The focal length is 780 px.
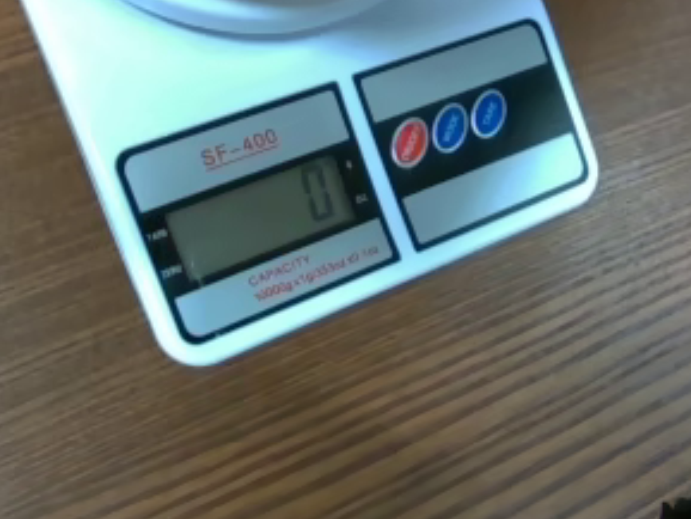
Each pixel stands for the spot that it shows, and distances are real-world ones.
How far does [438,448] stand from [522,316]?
5.1cm

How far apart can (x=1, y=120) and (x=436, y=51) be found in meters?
0.129

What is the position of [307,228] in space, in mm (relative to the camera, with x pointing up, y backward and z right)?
(9, -220, -11)

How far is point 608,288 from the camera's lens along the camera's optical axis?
266 mm

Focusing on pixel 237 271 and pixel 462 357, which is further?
pixel 462 357

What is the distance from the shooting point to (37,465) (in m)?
0.206

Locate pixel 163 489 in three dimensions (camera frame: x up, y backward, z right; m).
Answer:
(-0.064, -0.215, -0.051)

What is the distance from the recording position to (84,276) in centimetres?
21.7

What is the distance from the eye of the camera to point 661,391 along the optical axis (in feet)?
0.873

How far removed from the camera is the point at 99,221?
0.221 metres

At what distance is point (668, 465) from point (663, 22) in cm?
16.0

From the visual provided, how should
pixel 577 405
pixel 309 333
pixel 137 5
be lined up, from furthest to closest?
1. pixel 577 405
2. pixel 309 333
3. pixel 137 5

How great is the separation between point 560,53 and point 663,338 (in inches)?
4.07

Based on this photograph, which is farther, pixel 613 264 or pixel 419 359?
pixel 613 264

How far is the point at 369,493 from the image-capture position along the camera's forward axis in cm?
23.1

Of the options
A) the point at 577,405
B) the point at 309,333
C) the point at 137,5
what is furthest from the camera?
the point at 577,405

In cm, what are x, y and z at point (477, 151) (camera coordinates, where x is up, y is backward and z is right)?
(3.3, -24.0, 4.0)

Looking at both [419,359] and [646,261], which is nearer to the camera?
[419,359]

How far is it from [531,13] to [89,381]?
0.577ft

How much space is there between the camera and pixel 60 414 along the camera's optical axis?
0.210 metres

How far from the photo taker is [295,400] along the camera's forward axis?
9.02 inches

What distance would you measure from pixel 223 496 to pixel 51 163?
107mm

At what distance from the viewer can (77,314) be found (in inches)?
8.46
